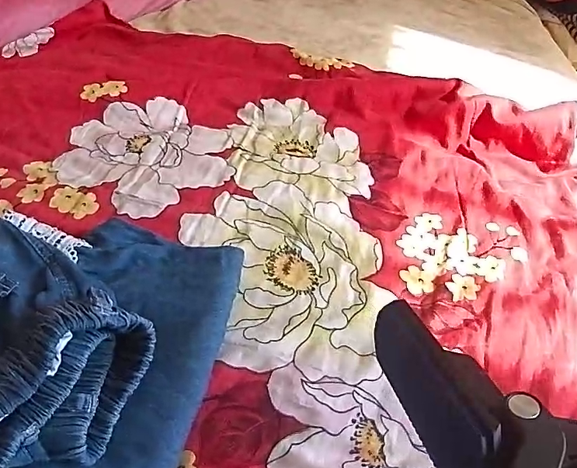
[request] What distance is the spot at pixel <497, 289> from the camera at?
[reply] about 13.5 inches
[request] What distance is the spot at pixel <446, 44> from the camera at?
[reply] about 32.7 inches
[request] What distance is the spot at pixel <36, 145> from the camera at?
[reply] about 15.8 inches
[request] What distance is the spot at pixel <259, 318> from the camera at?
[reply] about 12.0 inches
